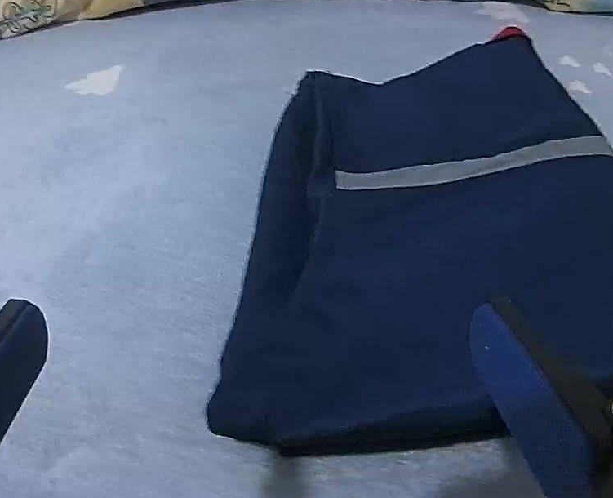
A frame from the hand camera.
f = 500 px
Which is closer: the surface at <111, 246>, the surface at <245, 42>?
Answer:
surface at <111, 246>
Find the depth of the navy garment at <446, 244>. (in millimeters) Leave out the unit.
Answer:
269
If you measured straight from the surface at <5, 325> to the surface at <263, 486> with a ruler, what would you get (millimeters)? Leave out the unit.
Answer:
162
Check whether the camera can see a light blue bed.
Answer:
yes
